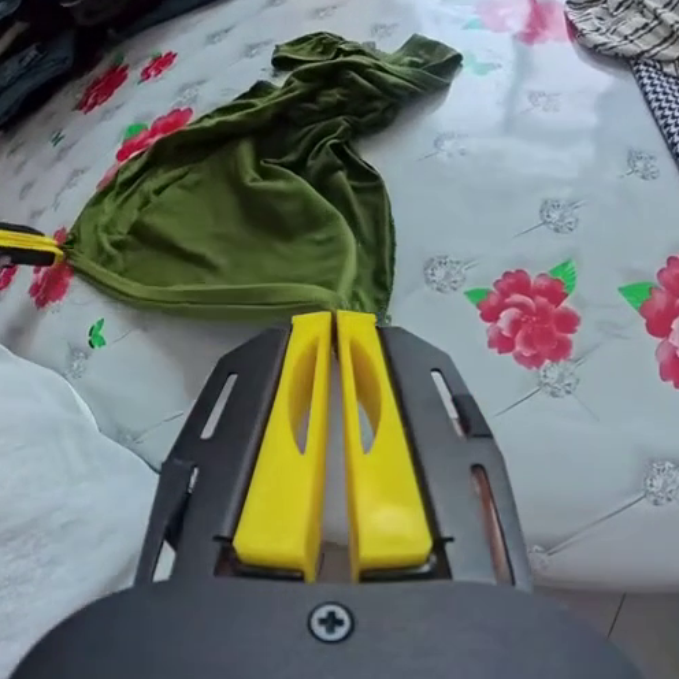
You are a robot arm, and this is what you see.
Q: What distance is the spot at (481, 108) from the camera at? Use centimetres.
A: About 30.1 centimetres from the camera.
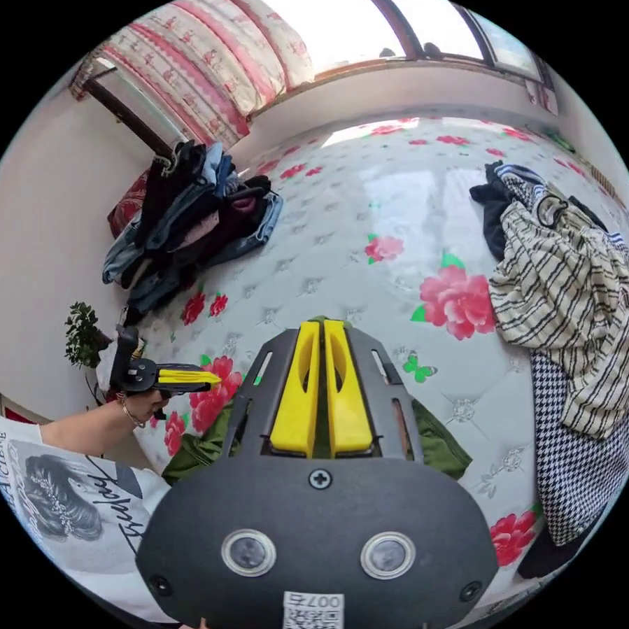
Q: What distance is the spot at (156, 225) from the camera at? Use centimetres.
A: About 42.1 centimetres from the camera.
